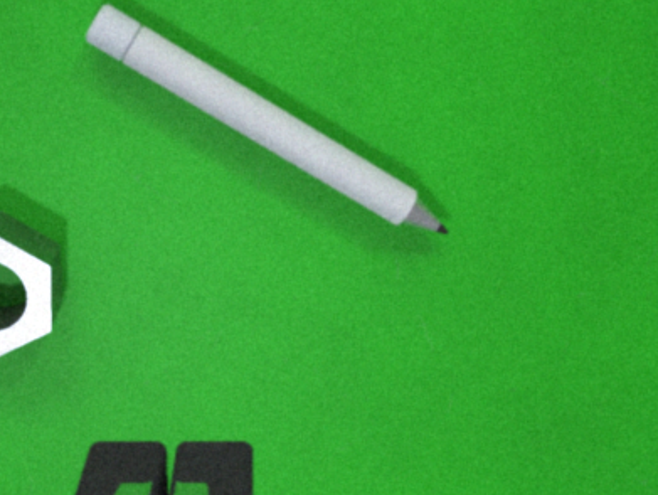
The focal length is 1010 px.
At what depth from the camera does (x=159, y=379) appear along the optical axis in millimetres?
355

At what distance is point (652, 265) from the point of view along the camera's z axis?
0.354 meters

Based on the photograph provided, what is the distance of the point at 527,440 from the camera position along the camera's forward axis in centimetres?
37.5

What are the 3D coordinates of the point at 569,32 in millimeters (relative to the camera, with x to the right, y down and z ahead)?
(77, -69, 323)

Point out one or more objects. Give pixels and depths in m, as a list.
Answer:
- marker (258, 118): 0.312 m

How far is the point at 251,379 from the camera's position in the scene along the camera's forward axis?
358mm

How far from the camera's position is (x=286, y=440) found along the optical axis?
0.367 m

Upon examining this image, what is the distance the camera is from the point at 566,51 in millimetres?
325

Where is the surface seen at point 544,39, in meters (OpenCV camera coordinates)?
(0.069, -0.067, 0.323)

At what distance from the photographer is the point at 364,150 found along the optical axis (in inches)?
13.05

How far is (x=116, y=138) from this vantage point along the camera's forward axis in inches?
12.76
